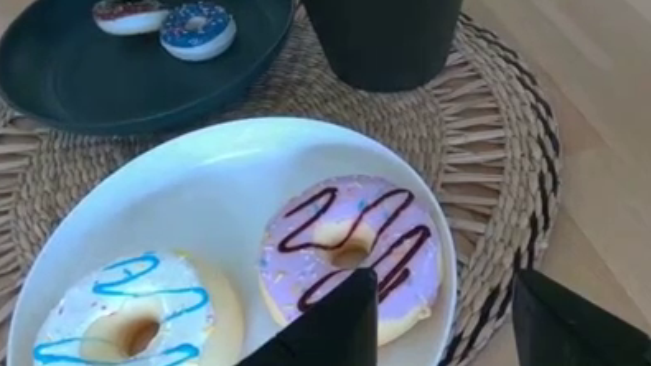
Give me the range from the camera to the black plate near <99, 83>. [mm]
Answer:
350 millimeters
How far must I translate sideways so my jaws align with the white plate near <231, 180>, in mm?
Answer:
Left 105 millimeters
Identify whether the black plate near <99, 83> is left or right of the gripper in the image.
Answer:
Left
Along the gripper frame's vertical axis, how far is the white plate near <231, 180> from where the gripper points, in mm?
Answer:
Down 34 millimeters
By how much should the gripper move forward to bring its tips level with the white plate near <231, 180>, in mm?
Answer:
186 millimeters
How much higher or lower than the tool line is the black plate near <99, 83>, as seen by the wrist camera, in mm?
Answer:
Up 9 millimeters
